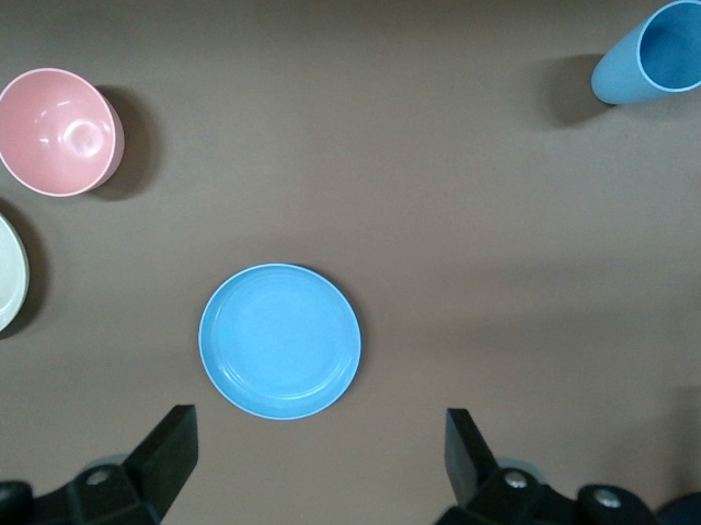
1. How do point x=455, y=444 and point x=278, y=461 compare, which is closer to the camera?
point x=455, y=444
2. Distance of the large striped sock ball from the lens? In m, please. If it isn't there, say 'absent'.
absent
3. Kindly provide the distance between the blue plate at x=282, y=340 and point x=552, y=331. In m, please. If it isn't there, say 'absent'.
0.340 meters
